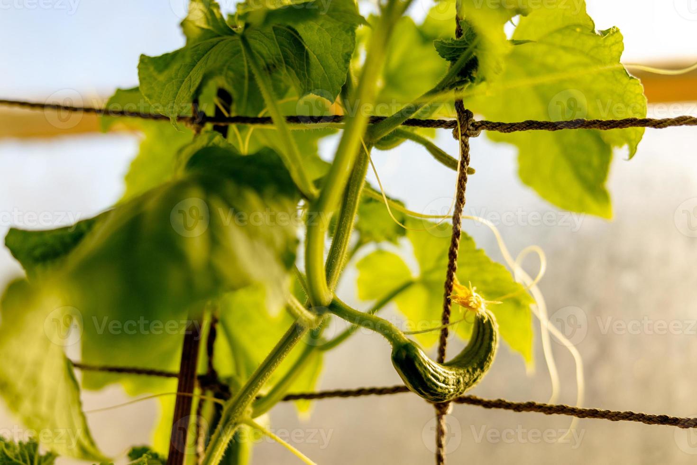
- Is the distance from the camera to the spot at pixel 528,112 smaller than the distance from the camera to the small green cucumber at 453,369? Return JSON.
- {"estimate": false}
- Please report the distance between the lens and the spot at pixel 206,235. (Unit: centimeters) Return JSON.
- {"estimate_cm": 27.7}
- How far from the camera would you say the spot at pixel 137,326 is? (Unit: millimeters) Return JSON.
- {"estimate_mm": 261}
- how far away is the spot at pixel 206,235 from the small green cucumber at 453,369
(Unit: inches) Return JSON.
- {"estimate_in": 5.7}
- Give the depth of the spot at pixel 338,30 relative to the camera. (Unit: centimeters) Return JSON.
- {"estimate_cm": 35.8}
